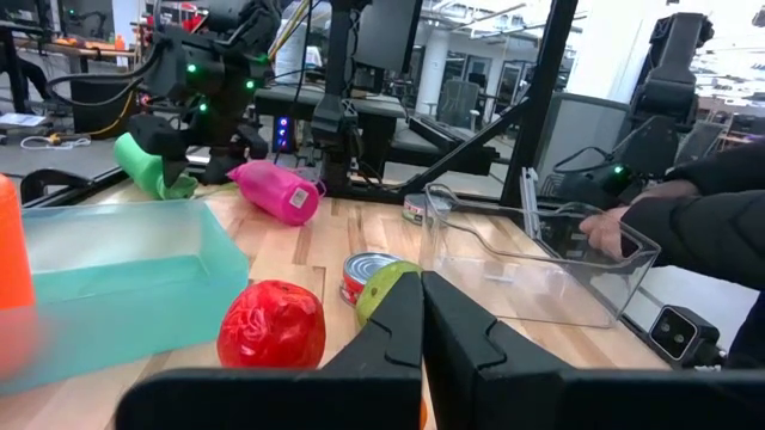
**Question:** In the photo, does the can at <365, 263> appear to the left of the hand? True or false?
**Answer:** True.

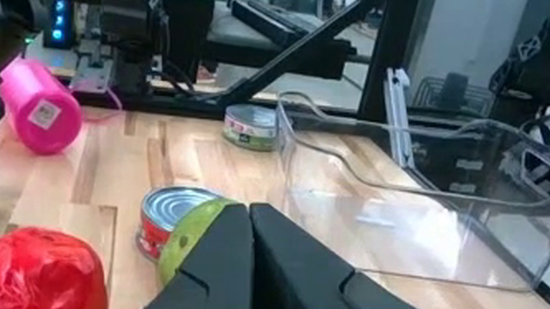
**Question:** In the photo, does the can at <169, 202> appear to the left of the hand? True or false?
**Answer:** True.

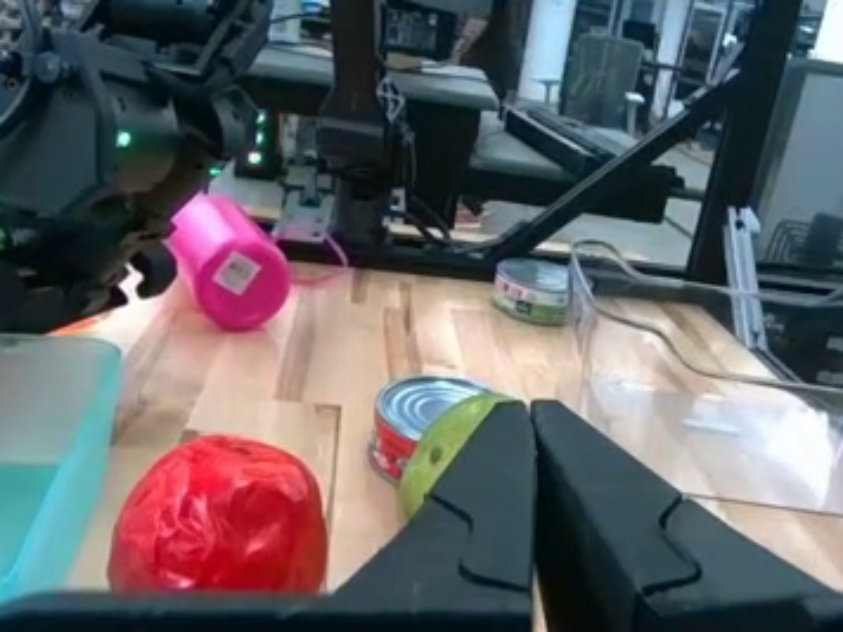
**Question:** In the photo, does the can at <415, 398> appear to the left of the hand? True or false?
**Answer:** True.

